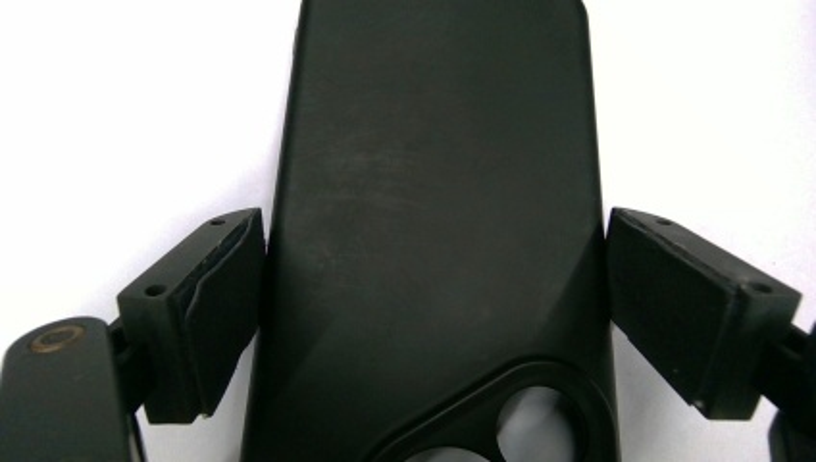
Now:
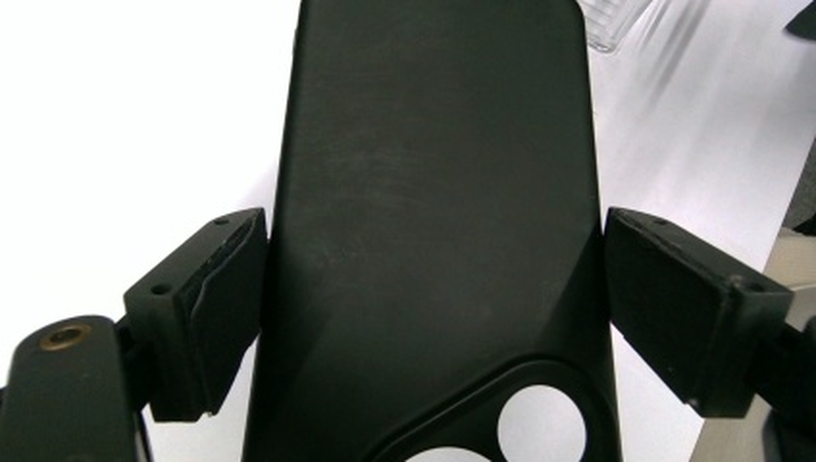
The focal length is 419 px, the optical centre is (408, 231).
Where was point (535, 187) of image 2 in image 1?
moved
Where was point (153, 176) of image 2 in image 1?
[123, 25]
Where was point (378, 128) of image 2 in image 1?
moved
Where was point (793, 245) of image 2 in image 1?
out of view
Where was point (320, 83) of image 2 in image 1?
moved
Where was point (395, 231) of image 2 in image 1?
moved
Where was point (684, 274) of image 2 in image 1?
on the gripper
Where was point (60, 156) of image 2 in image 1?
out of view
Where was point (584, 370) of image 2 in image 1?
on the gripper
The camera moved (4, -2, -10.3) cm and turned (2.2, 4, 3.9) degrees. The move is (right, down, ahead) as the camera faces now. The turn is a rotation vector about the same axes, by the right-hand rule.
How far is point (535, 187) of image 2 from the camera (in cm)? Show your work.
Match in image 1: it moved, so can't triangulate
Depth by eye ≈ 9.0 cm
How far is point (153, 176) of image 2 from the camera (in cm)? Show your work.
Match in image 1: (123, 25)
Lens distortion: small
Without the rotation = (123, 25) rotated by (-2.2, -4, -3.9) degrees = (70, 56)
Disparity in y = 56 - 176 = -120 px
Pixels from centre = 56 - 231 = -175 px
Depth = (focal length × move down - pixels from centre × move ahead) / disparity = (419 × (-2) - (-175) × (-10.3)) / (-120) = (-838 - 1802.5) / (-120) = -2640.5 / (-120) = 22.0 cm
